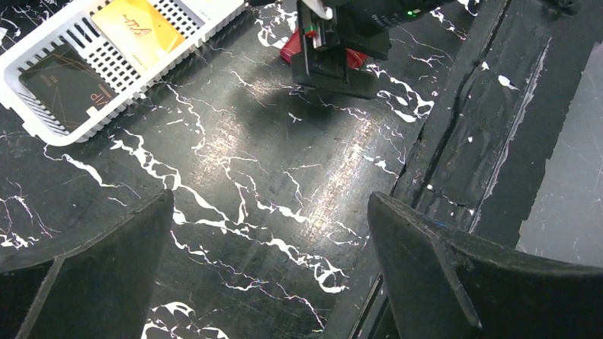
Q: Tapping the black card at (63, 87) on its left edge sends it which way, toward the centre or away from the centre of the image?
A: toward the centre
Q: Imagine wiping the image blank with a sideways stroke beginning at the right border. Does the black card at (63, 87) vanish ahead of the centre point?
A: no
Q: If you ran np.flipud on the photo, which side would the orange card at (137, 22) appear on, left or right?
A: left
